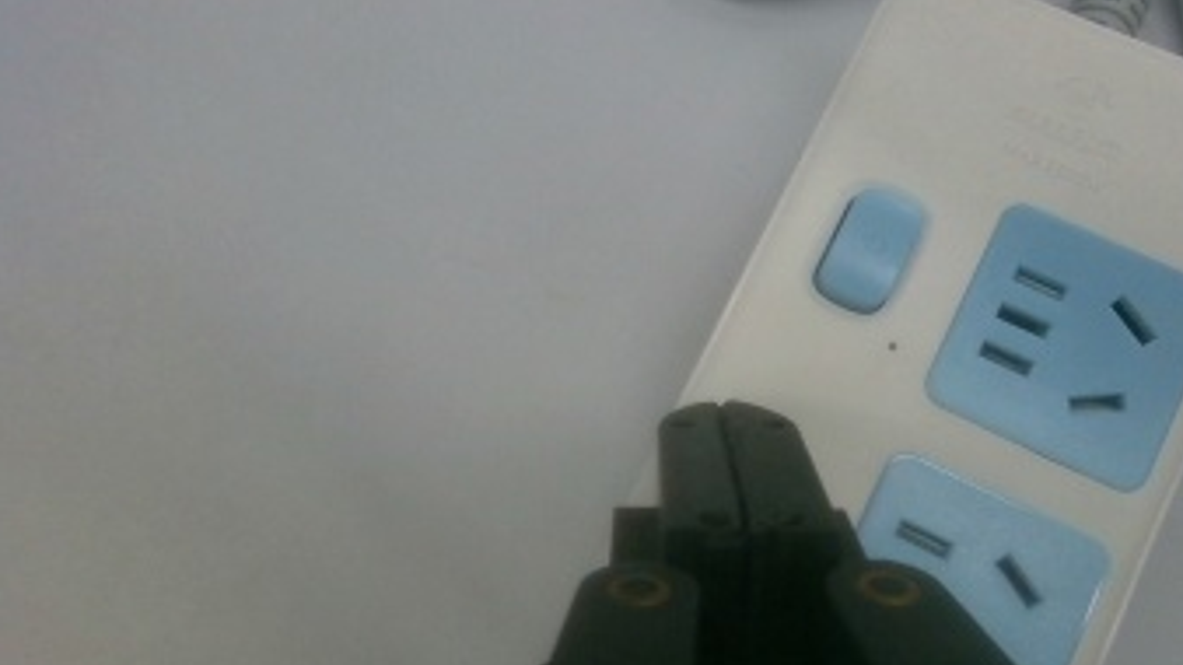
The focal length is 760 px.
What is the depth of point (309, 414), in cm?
14.8
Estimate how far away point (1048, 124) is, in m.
0.117
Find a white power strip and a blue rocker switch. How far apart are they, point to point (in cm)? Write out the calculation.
White power strip: pixel (1034, 204), depth ≈ 11.5 cm
Blue rocker switch: pixel (869, 250), depth ≈ 11.5 cm
Difference in the image plane ≈ 2.6 cm
Depth difference = 11.5 − 11.5 = 0.0 cm
Straight-line distance = √(difference in the image plane² + depth difference²) = √(2.6² + 0.0²) = 2.6 cm
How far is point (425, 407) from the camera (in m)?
0.147
